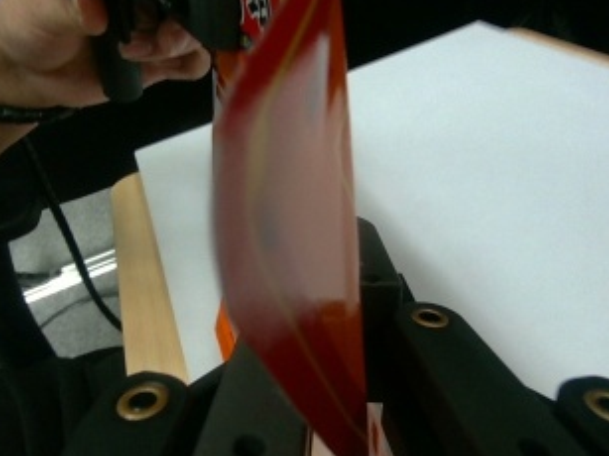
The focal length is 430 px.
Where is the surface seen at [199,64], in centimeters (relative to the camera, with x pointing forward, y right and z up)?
(25.4, -6.3, 9.7)

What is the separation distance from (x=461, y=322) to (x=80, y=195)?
5.056 feet

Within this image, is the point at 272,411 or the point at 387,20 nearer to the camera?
the point at 272,411

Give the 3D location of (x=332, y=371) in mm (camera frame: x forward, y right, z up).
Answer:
(63, 4, -21)

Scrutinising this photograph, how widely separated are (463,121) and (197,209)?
11.03 inches

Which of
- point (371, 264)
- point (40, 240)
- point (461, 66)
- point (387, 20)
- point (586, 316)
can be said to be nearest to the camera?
point (371, 264)

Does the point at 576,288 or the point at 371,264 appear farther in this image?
the point at 576,288

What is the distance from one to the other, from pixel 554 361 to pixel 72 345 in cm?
121.1

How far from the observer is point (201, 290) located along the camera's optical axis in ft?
1.12

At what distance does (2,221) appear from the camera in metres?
0.39

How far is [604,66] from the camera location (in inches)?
18.39

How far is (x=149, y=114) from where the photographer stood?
4.326 ft

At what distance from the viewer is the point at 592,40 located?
1.37 m

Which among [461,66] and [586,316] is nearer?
[586,316]

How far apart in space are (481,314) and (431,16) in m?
1.32

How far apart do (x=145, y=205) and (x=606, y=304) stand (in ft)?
1.35

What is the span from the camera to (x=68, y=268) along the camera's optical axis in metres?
1.37

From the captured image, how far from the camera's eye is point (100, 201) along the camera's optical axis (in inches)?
63.88

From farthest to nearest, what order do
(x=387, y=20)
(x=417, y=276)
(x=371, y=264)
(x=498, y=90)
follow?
(x=387, y=20), (x=498, y=90), (x=417, y=276), (x=371, y=264)

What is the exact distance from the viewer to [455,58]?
0.54 meters

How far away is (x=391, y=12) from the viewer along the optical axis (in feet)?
4.21

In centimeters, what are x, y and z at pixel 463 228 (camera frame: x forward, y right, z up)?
(33.7, 12.2, -0.1)

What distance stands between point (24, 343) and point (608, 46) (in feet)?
5.51
